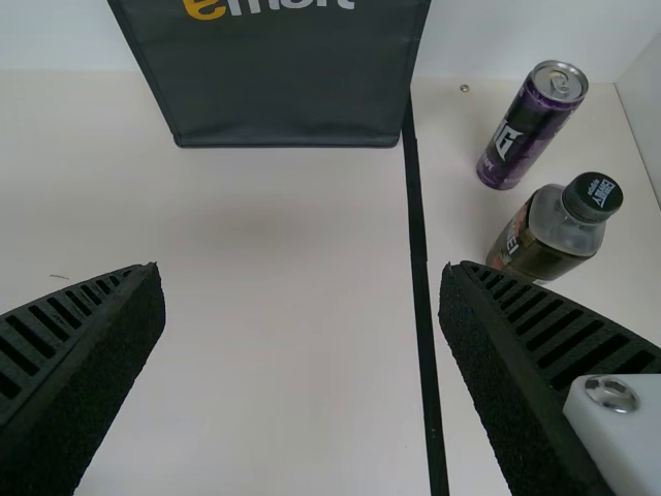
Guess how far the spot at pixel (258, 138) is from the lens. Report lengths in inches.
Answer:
About 20.6 inches.
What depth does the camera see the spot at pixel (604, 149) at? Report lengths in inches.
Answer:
About 21.4 inches.
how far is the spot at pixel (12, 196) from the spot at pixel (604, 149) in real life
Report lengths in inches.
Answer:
About 30.3 inches.
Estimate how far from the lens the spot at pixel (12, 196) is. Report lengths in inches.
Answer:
About 19.6 inches.
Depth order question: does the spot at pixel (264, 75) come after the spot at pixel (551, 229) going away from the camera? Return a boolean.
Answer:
True
